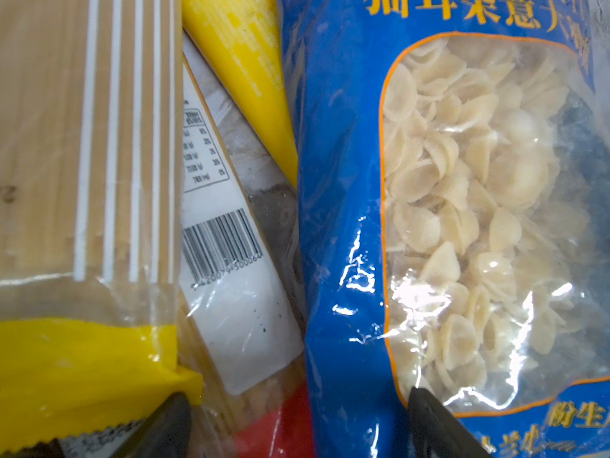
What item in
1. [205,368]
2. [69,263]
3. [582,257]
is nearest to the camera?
[69,263]

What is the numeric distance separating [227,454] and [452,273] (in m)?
0.09

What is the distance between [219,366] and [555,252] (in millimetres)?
130

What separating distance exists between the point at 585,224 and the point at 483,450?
100mm

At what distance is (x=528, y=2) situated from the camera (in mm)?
119

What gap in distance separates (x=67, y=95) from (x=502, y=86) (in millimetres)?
141

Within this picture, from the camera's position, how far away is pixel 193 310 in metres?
0.10

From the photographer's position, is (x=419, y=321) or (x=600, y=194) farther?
(x=600, y=194)

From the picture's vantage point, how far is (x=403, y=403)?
8.9cm

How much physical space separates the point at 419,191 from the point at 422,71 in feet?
0.13

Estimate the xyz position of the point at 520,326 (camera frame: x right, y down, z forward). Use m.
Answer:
(0.077, 0.033, 0.105)

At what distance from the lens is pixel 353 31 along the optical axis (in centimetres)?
10.2

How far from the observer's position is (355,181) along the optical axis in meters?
0.10

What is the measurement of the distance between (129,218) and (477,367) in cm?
11.8

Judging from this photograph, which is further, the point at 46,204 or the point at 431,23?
the point at 431,23

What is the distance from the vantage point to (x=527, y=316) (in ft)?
0.35

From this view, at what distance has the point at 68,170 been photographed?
74 mm

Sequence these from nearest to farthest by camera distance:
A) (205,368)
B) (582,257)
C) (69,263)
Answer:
(69,263) < (205,368) < (582,257)

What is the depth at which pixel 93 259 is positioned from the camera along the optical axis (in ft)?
0.24

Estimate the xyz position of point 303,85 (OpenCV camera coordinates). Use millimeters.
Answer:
(-1, -49, 111)

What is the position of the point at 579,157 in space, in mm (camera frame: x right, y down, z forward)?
(111, -26, 121)

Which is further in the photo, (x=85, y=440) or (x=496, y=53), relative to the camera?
(x=496, y=53)

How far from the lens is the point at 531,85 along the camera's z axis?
115mm
